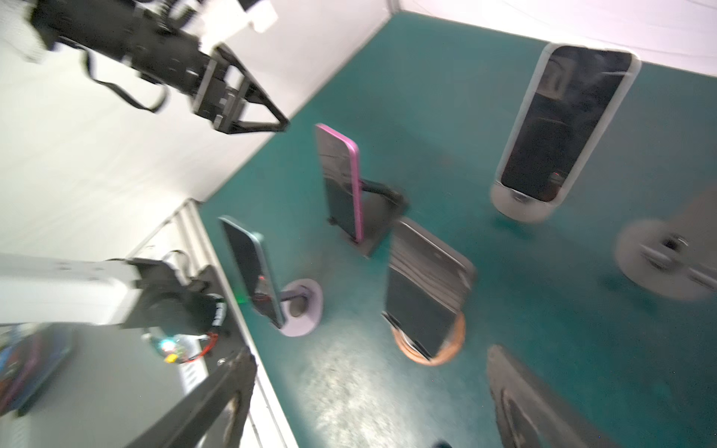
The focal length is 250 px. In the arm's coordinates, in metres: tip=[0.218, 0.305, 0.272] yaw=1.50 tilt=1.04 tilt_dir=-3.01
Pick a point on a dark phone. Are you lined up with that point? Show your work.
Dark phone: at (431, 274)
Going straight down, the gripper lands at: (437, 371)
Gap right in the image ≈ 0.021 m (measured parallel to the ground, though from here the point appears left of the landing spot)
Gap up in the image ≈ 0.059 m
Image right, in the arm's axes = (cos(yaw), sin(yaw)) = (cos(1.50), sin(1.50)) = (0.071, 0.997)
Image up, in the arm's axes = (-sin(yaw), cos(yaw)) = (-0.997, 0.071)
Move = gap right · image right + gap up · image up = 0.021 · (0.071, 0.997) + 0.059 · (-0.997, 0.071) = (-0.057, 0.025) m
Target = tip + move = (0.218, 0.305) + (-0.057, 0.025) = (0.161, 0.330) m
Distance to move = √((-0.057)² + 0.025²) = 0.062 m
Lined up (within 0.02 m)? 0.062 ≥ 0.02, so no
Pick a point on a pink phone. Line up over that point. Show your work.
Pink phone: at (337, 146)
Going straight down, the gripper lands at: (437, 371)
Gap right in the image ≈ -0.063 m
Gap up in the image ≈ 0.204 m
Image right, in the arm's axes = (cos(yaw), sin(yaw)) = (cos(1.50), sin(1.50)) = (0.071, 0.997)
Image up, in the arm's axes = (-sin(yaw), cos(yaw)) = (-0.997, 0.071)
Move = gap right · image right + gap up · image up = -0.063 · (0.071, 0.997) + 0.204 · (-0.997, 0.071) = (-0.208, -0.048) m
Target = tip + move = (0.218, 0.305) + (-0.208, -0.048) = (0.010, 0.257) m
Distance to move = √((-0.208)² + (-0.048)²) = 0.213 m
Already lined up (within 0.02 m)? 0.213 ≥ 0.02, so no
